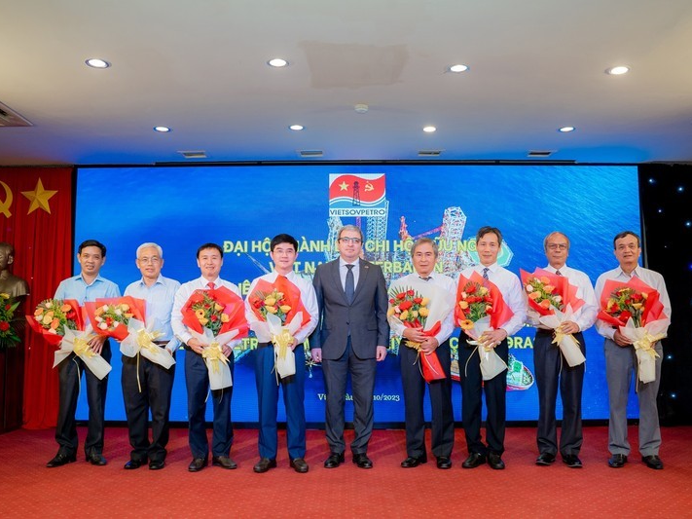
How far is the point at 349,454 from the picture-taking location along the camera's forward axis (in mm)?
4957

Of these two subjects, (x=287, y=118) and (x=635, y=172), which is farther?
(x=635, y=172)

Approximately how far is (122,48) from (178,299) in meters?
1.74

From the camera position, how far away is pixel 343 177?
661 cm

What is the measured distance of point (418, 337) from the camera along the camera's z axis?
14.5 ft

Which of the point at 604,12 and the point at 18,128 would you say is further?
the point at 18,128

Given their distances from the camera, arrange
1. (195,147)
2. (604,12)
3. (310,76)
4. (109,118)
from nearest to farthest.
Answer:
(604,12)
(310,76)
(109,118)
(195,147)

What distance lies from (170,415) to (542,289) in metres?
3.98

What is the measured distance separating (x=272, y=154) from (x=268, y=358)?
2571 millimetres

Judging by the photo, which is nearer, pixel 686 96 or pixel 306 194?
pixel 686 96

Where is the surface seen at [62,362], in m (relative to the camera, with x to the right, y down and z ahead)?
(-2.16, 0.79, 4.78)

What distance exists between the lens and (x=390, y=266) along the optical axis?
645 centimetres

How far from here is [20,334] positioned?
6411mm

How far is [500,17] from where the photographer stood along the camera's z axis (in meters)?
3.37

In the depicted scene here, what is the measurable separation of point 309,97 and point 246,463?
278cm

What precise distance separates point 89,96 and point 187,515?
3.04m

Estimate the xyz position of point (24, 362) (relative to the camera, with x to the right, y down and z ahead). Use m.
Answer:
(-3.36, 1.08, 6.55)

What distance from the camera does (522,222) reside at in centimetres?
656

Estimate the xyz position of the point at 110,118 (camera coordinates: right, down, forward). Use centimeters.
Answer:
(-193, -116, 513)

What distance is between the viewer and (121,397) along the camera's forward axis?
21.2ft

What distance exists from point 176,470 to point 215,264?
150 centimetres

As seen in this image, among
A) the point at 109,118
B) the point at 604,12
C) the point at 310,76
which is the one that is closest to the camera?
the point at 604,12

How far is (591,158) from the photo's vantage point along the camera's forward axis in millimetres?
6490
